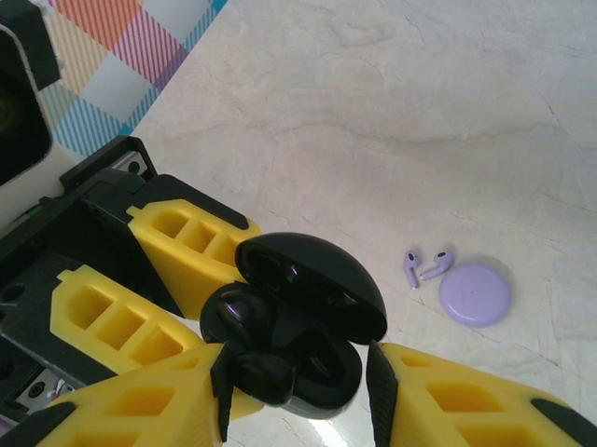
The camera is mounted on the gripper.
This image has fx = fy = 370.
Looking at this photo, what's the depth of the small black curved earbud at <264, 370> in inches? 3.3 in.
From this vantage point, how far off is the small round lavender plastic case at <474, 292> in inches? 10.7 in.
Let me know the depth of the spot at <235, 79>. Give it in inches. 20.5 in.
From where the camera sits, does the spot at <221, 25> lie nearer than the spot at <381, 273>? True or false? False.
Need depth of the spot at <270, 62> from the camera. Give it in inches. 19.5 in.
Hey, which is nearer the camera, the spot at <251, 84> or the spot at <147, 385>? The spot at <147, 385>.
